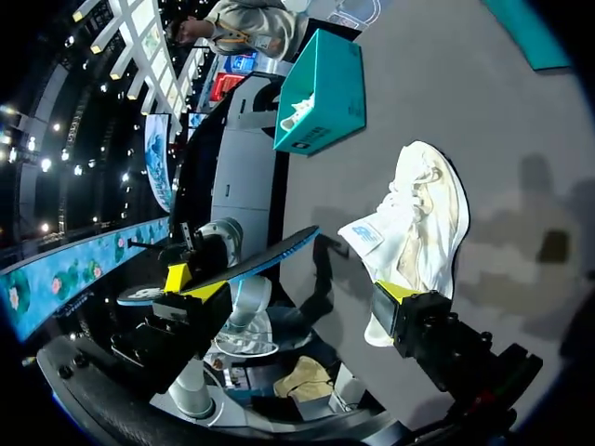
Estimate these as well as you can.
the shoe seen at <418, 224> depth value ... 196 mm.
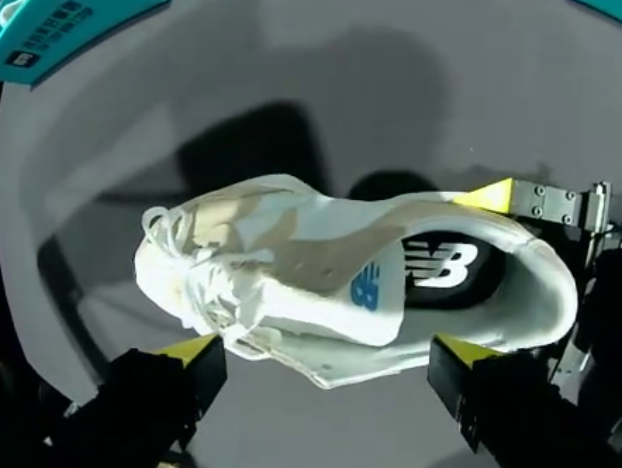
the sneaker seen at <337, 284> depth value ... 116 mm.
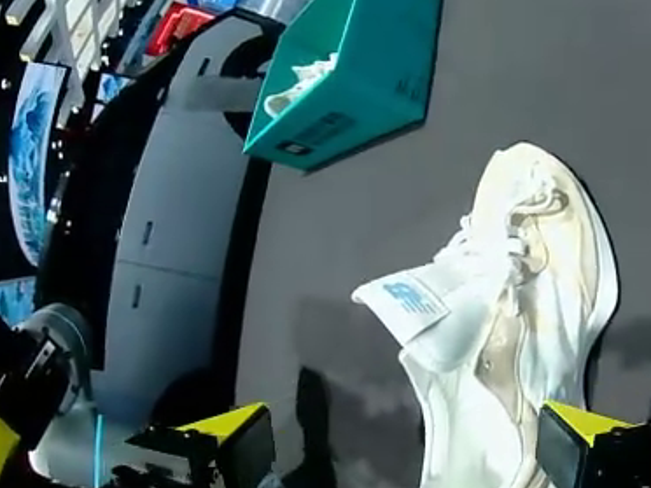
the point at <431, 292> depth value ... 182 mm.
